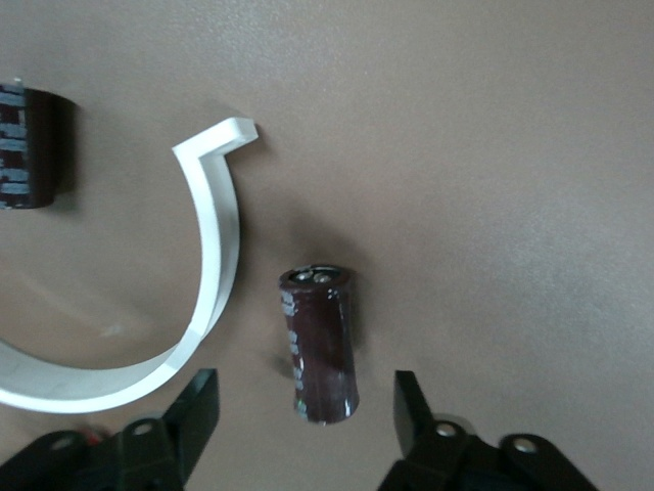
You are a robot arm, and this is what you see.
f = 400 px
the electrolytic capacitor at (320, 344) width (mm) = 25
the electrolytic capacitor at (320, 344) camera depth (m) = 0.152
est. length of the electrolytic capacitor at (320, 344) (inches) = 2.6
